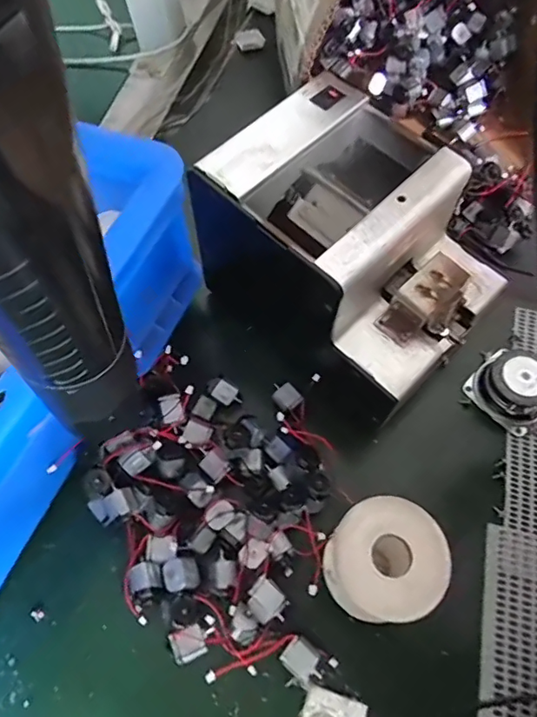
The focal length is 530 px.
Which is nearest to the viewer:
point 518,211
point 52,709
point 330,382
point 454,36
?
point 52,709

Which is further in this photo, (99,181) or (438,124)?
(438,124)

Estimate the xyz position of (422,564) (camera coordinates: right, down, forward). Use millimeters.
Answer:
(85, 113, 296)

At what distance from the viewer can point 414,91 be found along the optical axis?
1.659 feet

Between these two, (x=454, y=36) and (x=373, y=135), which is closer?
(x=373, y=135)

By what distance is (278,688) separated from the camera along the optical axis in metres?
0.326

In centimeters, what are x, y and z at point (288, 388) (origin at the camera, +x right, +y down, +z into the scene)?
(1.4, 2.1, 39.3)

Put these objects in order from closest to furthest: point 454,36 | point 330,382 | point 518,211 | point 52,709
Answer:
point 52,709, point 330,382, point 518,211, point 454,36

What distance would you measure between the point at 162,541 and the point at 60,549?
6.9 cm

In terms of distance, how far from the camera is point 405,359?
0.333 meters

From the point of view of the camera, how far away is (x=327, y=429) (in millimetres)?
421

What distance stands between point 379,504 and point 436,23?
1.518 feet

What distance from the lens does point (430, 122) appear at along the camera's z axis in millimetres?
511

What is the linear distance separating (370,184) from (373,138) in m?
0.035

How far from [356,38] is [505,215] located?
0.810 ft

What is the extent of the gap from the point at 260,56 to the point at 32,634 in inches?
22.55

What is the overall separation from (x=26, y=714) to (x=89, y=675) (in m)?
0.039

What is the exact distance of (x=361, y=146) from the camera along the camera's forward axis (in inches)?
14.12

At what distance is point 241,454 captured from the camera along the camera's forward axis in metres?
0.370

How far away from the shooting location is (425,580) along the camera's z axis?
0.962 feet

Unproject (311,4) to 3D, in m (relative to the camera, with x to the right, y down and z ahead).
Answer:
(0.028, -0.230, 0.334)

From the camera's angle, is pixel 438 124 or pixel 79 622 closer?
pixel 79 622

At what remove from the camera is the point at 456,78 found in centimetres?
51.4
